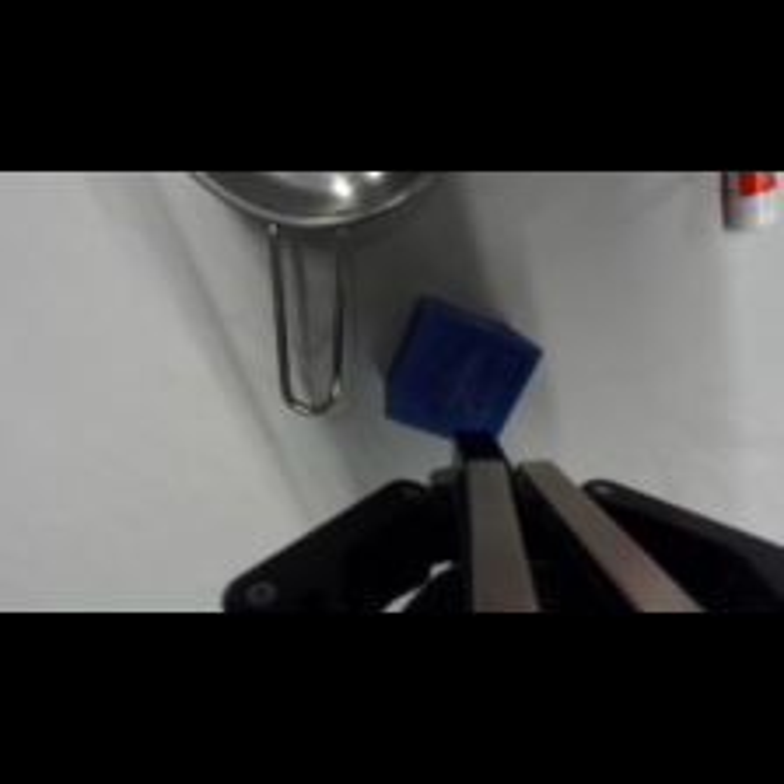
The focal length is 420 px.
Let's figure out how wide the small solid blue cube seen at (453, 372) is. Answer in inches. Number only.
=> 2.2
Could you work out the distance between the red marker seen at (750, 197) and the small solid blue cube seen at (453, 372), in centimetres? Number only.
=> 16.9
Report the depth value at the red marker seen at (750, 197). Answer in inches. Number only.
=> 8.1
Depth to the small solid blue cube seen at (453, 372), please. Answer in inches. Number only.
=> 7.7
